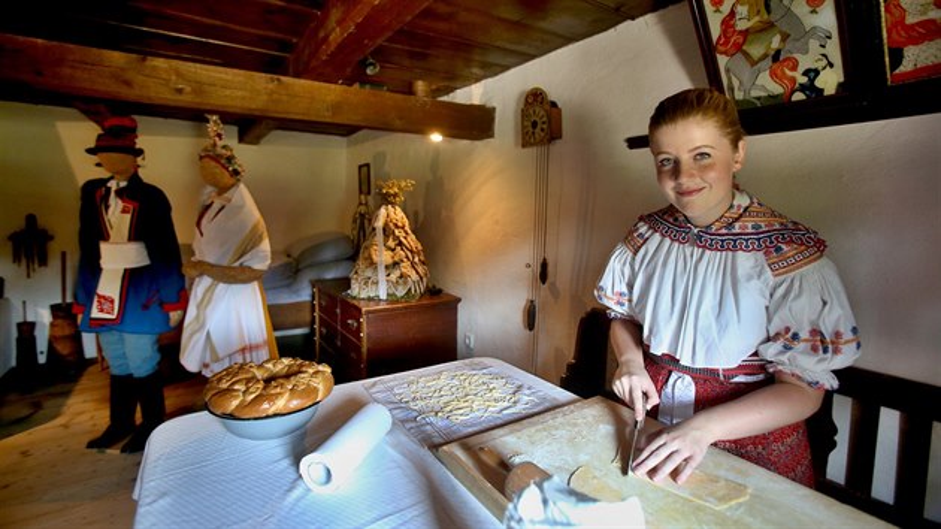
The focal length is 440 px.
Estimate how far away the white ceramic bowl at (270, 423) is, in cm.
77.1
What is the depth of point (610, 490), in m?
0.631
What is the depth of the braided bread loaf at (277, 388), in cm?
79.1
